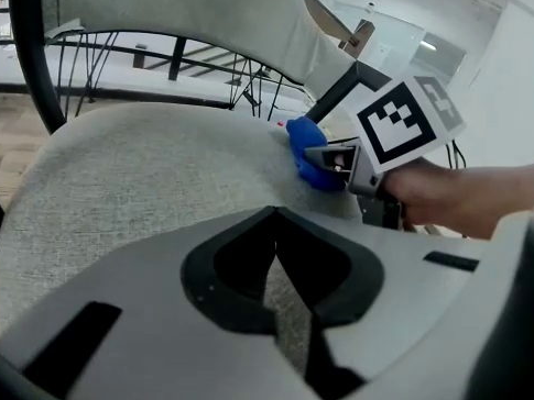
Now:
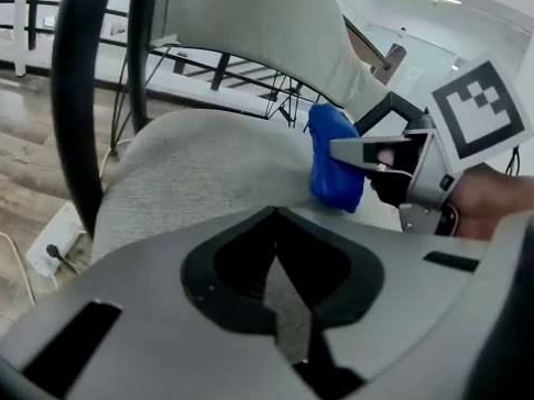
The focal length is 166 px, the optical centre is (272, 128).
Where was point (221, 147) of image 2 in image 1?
[134, 152]
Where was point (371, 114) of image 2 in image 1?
[335, 89]
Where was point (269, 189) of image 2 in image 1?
[189, 203]
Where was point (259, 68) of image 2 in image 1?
[223, 53]
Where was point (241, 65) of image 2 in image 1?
[204, 51]
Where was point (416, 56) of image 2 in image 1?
[385, 32]
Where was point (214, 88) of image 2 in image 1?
[172, 78]
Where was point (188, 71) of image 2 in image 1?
[149, 64]
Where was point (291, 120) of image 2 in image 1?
[255, 104]
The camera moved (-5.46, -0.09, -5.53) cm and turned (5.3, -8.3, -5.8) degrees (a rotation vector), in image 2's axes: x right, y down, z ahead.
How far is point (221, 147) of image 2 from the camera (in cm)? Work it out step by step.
Same point in image 1: (134, 152)
Lens distortion: too large to triangulate
Depth ≈ 21.2 cm
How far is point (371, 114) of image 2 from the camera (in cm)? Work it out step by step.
Same point in image 1: (335, 89)
Lens distortion: too large to triangulate
Depth ≈ 36.4 cm
